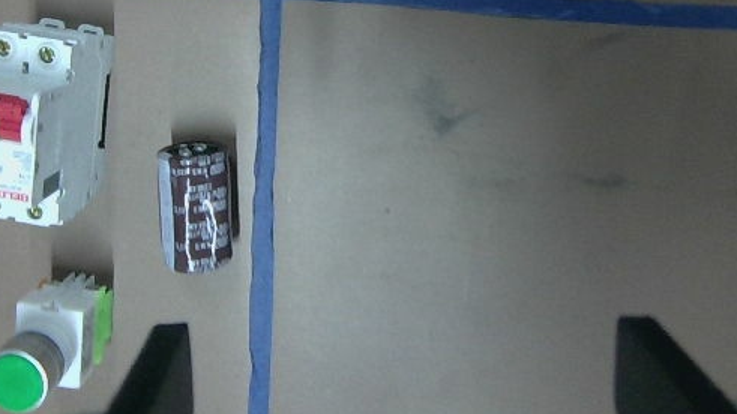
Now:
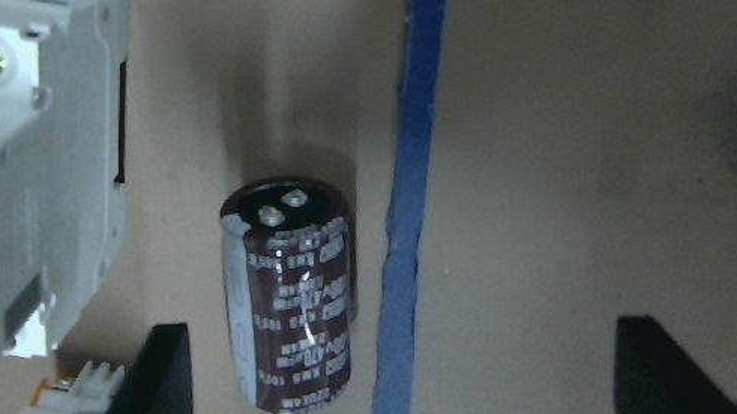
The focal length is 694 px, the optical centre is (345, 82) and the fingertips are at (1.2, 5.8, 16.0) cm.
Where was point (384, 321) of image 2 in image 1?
[255, 234]
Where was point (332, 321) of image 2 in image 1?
[218, 213]
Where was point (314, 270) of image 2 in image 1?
[207, 179]
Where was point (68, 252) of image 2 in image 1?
[73, 170]
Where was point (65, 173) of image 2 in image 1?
[76, 122]
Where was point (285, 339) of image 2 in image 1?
[191, 220]
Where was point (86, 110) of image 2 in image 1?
[88, 94]
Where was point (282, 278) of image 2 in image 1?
[189, 181]
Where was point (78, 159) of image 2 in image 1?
[82, 120]
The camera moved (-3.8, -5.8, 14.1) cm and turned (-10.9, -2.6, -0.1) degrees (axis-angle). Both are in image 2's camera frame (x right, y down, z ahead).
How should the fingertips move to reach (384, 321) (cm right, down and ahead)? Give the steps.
In image 1: (255, 234)
Lens distortion: small
Without the rotation = (255, 234) rotated by (10.9, 2.6, 0.1) degrees = (288, 99)
Disparity in y = 99 - 321 = -222 px
Pixels from centre = 99 - 82 = 17 px
Depth = (focal length × move down - pixels from centre × move ahead) / disparity = (694 × (-5.8) - 17 × 14.1) / (-222) = (-4025.2 - 239.7) / (-222) = -4264.9 / (-222) = 19.2 cm
Right of the camera = (x - centre x) × depth / focal length = (384 - 345) × 19.2 / 694 = 1.1 cm
Down from the camera = (y - centre y) × depth / focal length = (321 - 82) × 19.2 / 694 = 6.6 cm
Offset = (right, down, depth) - fingertips = (1.1, 6.6, 19.2) - (1.2, 5.8, 16.0) = (-0.1, 0.8, 3.2) cm
Would the fingertips close on that exact spot? no
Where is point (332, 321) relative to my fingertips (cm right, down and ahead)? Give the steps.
In image 1: (218, 213)
Lens distortion: small
Without the rotation = (218, 213) rotated by (10.9, 2.6, 0.1) degrees = (252, 79)
Disparity in y = 79 - 321 = -242 px
Pixels from centre = 79 - 82 = -3 px
Depth = (focal length × move down - pixels from centre × move ahead) / disparity = (694 × (-5.8) - (-3) × 14.1) / (-242) = (-4025.2 - (-42.3)) / (-242) = -3982.9 / (-242) = 16.5 cm
Right of the camera = (x - centre x) × depth / focal length = (332 - 345) × 16.5 / 694 = -0.3 cm
Down from the camera = (y - centre y) × depth / focal length = (321 - 82) × 16.5 / 694 = 5.7 cm
Offset = (right, down, depth) - fingertips = (-0.3, 5.7, 16.5) - (1.2, 5.8, 16.0) = (-1.5, -0.1, 0.5) cm
Would the fingertips close on that exact spot? yes
